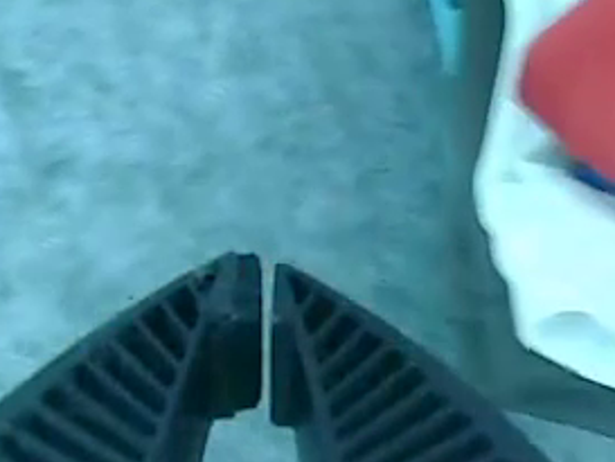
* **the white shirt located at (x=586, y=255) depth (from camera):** 20 cm
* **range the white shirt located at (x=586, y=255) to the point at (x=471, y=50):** 6 cm
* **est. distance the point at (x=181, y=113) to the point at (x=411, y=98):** 6 cm
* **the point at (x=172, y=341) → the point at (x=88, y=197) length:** 14 cm
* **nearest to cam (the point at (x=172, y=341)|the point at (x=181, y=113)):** The point at (x=172, y=341)
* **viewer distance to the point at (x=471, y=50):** 24 cm
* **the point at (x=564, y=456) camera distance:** 26 cm
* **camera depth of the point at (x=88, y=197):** 26 cm
